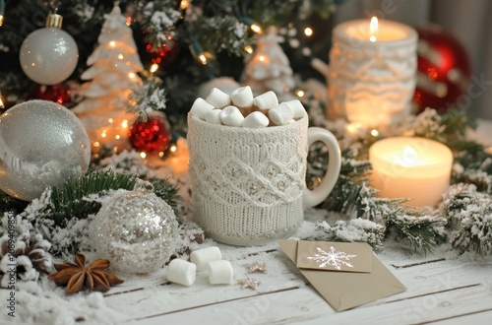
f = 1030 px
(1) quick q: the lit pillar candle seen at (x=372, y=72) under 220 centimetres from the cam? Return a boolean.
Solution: true
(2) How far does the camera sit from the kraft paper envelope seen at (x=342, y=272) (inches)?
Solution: 28.6 inches
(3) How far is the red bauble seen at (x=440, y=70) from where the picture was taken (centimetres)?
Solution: 99.2 centimetres
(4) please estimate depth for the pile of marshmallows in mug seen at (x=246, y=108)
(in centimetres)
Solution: 76.6 centimetres
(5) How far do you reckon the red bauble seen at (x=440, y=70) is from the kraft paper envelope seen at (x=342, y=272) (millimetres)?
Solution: 335 millimetres
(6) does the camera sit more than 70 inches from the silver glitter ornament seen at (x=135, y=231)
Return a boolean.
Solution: false
